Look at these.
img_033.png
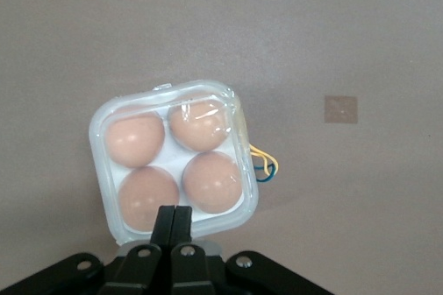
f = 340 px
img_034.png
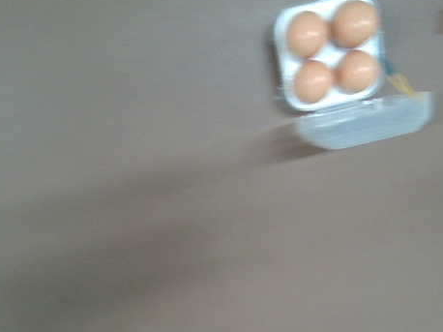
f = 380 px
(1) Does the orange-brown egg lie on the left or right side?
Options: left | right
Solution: right
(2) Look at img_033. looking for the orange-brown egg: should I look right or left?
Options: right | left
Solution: left
